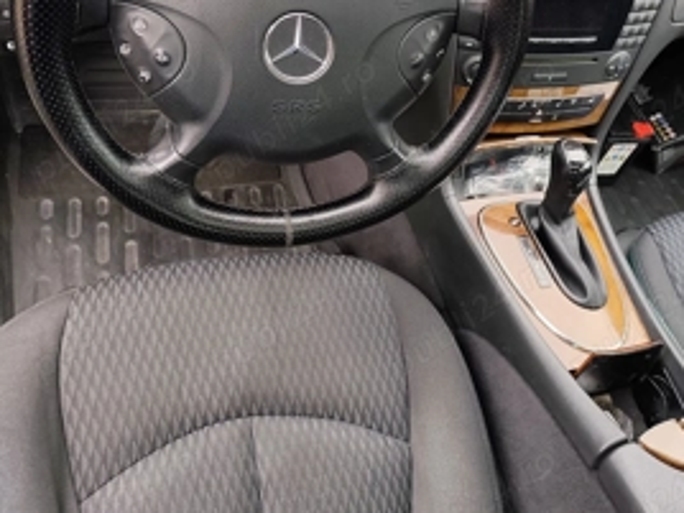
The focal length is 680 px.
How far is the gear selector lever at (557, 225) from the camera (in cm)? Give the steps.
Edge pixels: (561, 141), (579, 306)
True size ≈ 20.0 cm
Size in pixels = sqrt((579 - 561)^2 + (306 - 141)^2) = 166 px
Depth = focal length * true size / size in pixels = 680 * 20.0 / 166 = 81.9 cm
